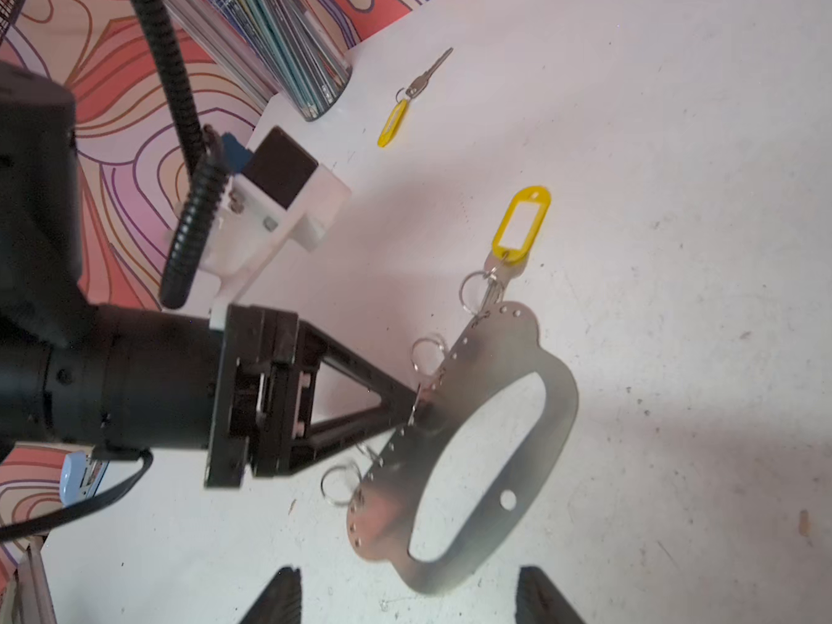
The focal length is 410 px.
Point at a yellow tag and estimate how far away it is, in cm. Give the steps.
Pixel: (535, 195)
Edges: (504, 259), (539, 186)
Apparent size = sqrt((539 - 504)^2 + (259 - 186)^2) = 81 px
Physical size ≈ 4.7 cm
Distance = focal length * physical size / apparent size = 410 * 4.7 / 81 = 23.8 cm
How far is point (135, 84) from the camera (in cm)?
60.0
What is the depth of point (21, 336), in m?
0.15
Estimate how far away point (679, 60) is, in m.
0.22
